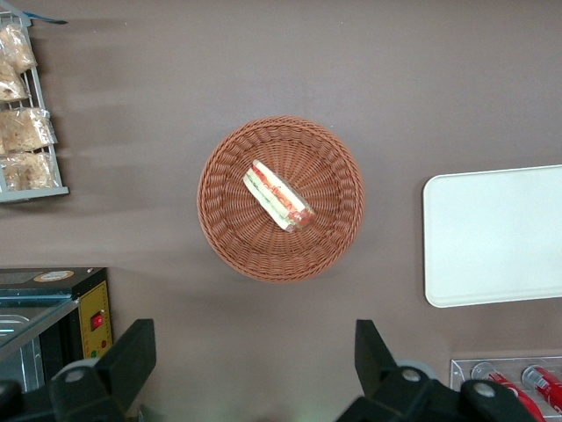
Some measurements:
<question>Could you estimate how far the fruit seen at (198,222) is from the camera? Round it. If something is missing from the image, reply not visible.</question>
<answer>not visible</answer>
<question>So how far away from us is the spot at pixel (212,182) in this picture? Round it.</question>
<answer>approximately 57 centimeters</answer>
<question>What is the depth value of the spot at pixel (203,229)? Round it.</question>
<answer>approximately 57 centimeters</answer>
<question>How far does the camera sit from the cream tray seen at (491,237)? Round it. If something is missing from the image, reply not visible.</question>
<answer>approximately 63 centimeters</answer>
